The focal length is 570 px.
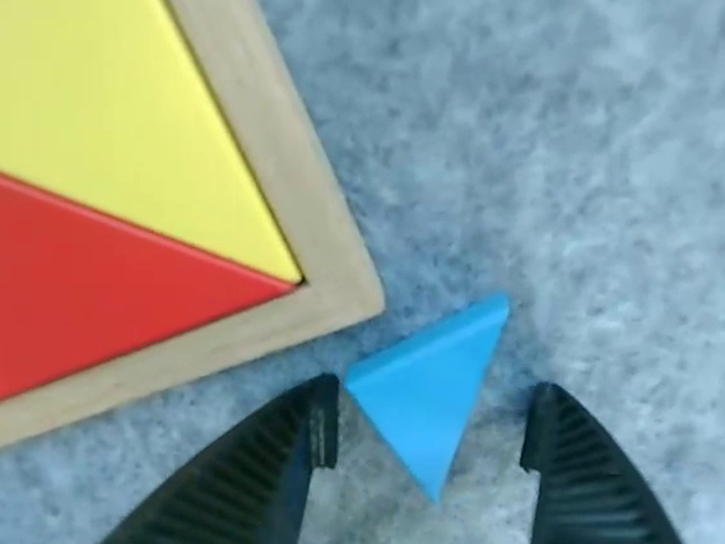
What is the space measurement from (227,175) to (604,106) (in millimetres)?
60

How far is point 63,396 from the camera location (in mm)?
107

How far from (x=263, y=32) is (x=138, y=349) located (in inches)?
2.27

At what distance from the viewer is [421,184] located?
0.321 feet

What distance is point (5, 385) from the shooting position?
0.105 m

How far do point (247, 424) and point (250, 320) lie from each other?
1.8cm

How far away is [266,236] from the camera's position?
9.3 cm

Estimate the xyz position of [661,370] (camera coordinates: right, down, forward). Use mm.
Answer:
(58, 19, 111)

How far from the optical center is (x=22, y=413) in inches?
4.30

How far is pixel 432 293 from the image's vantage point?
106 millimetres

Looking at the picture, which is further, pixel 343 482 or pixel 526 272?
pixel 343 482

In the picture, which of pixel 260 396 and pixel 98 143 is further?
pixel 260 396

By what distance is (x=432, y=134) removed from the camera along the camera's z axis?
0.094 m

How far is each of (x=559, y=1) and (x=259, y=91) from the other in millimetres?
46

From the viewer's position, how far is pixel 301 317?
9.9 centimetres

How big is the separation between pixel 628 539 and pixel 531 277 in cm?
4.5

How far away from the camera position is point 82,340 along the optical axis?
0.331 feet

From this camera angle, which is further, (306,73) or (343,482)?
(343,482)

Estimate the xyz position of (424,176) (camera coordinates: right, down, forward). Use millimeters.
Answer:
(11, -16, 97)

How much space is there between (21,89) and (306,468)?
0.251 ft

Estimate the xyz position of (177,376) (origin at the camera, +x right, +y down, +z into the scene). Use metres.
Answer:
(-0.033, 0.019, 0.105)
